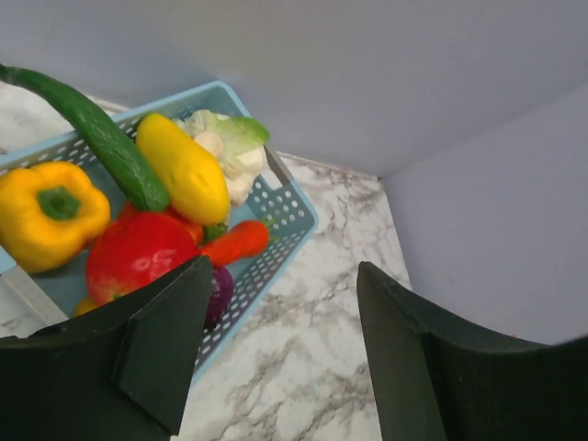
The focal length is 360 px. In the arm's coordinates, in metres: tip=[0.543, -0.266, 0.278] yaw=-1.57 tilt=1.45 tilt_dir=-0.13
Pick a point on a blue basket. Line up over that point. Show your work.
Blue basket: pixel (285, 204)
Going straight down, the gripper lands at: (74, 350)
Offset right in the picture ≈ 0.173 m
Offset up in the picture ≈ 0.195 m
Picture right, in the arm's axes = (cos(yaw), sin(yaw)) = (cos(-1.57), sin(-1.57)) = (0.001, -1.000)
Picture up, in the arm's axes = (-sin(yaw), cos(yaw)) = (1.000, 0.001)
Move = offset right * picture right + offset up * picture up = 0.173 * (0.001, -1.000) + 0.195 * (1.000, 0.001) = (0.195, -0.173) m
Target = tip + move = (0.543, -0.266) + (0.195, -0.173) = (0.738, -0.439) m
Distance to move = sqrt(0.195^2 + (-0.173)^2) = 0.261 m
Lined up before the move (within 0.02 m)? 0.261 >= 0.02, so no
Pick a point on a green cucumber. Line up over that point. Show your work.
Green cucumber: pixel (113, 147)
Going straight down, the gripper lands at: (74, 350)
Offset right in the picture ≈ -0.043 m (measured in the arm's xy plane; from this camera angle, the point appears right of the landing spot)
Offset up in the picture ≈ 0.131 m
Picture right, in the arm's axes = (cos(yaw), sin(yaw)) = (cos(-1.57), sin(-1.57)) = (0.001, -1.000)
Picture up, in the arm's axes = (-sin(yaw), cos(yaw)) = (1.000, 0.001)
Move = offset right * picture right + offset up * picture up = -0.043 * (0.001, -1.000) + 0.131 * (1.000, 0.001) = (0.131, 0.043) m
Target = tip + move = (0.543, -0.266) + (0.131, 0.043) = (0.674, -0.223) m
Distance to move = sqrt(0.131^2 + 0.043^2) = 0.138 m
Lined up before the move (within 0.02 m)? 0.138 >= 0.02, so no
